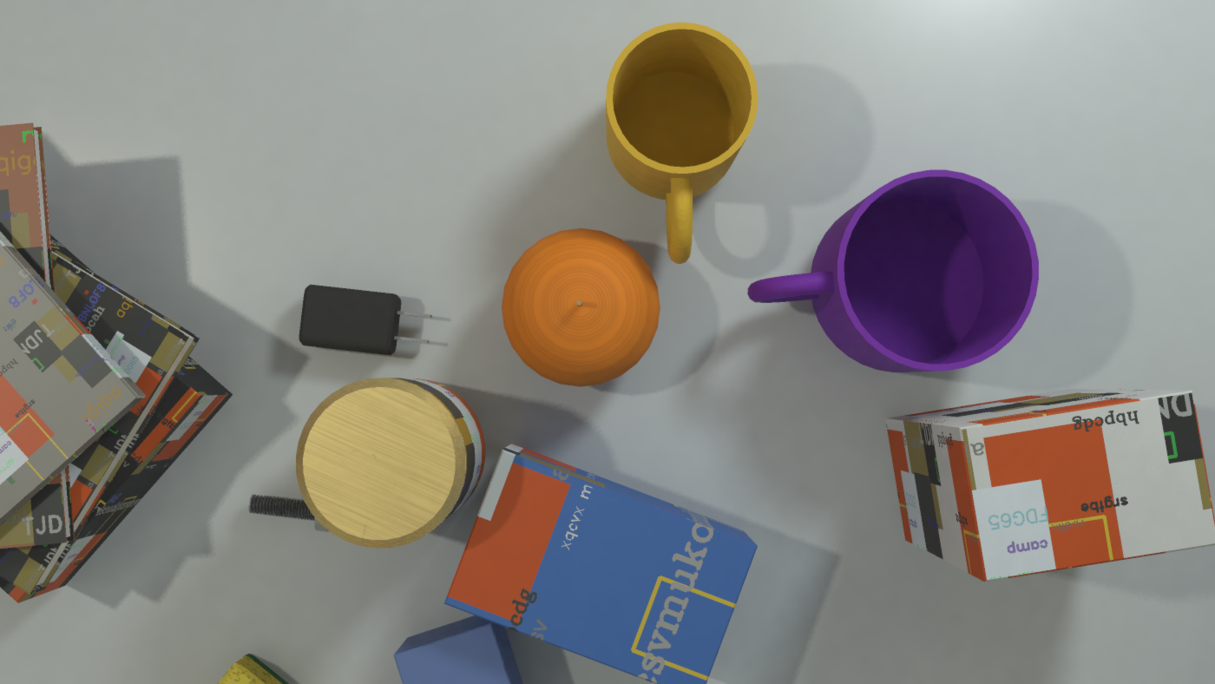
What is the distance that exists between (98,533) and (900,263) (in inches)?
16.55

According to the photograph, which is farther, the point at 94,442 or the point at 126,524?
the point at 126,524

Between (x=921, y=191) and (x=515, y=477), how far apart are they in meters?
0.24

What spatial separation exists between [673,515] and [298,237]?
24.2 cm

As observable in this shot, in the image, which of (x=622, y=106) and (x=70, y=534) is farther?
(x=622, y=106)

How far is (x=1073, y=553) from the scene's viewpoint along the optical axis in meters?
0.58

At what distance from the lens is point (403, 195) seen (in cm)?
73.6

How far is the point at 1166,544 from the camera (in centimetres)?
57.6

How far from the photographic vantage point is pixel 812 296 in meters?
0.71

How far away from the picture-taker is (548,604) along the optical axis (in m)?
0.66

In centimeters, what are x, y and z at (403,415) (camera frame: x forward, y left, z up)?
(62.3, 8.8, -3.2)

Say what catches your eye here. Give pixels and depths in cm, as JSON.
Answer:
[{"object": "charger", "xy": [352, 319], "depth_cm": 71.0}]

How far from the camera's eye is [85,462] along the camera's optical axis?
653 mm

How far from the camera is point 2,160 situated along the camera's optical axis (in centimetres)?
64.7

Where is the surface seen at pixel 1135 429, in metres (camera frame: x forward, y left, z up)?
(0.577, -0.212, -0.035)

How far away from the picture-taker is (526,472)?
66.3 centimetres

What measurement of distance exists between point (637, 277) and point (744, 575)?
5.78 inches
